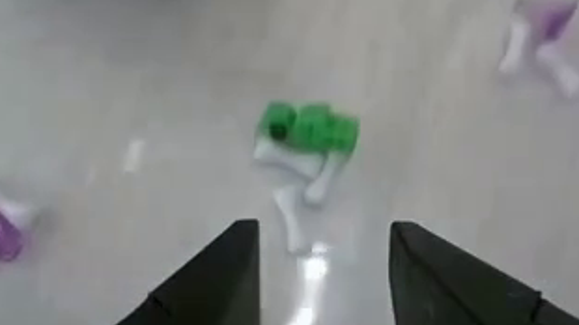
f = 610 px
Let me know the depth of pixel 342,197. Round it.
22cm
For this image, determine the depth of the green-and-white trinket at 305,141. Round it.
21cm
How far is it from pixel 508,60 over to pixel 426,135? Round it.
5cm
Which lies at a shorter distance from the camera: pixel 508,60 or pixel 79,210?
Pixel 79,210
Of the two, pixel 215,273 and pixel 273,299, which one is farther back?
Pixel 273,299
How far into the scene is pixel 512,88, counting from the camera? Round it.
24cm
